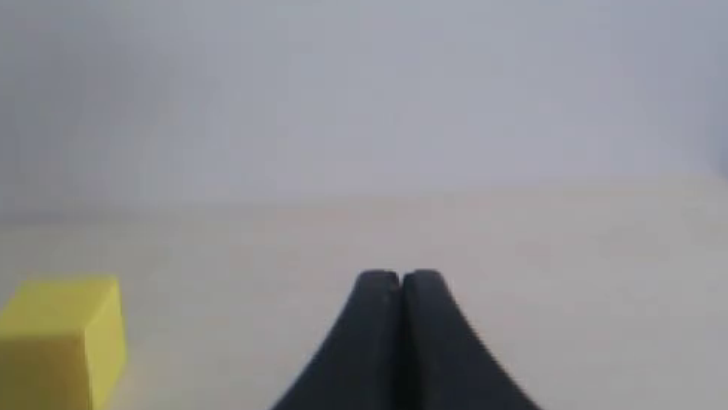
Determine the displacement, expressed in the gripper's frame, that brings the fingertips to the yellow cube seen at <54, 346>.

7.4 inches to the left, 7.4 inches down, 9.5 inches forward

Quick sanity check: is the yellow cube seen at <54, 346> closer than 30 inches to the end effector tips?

Yes

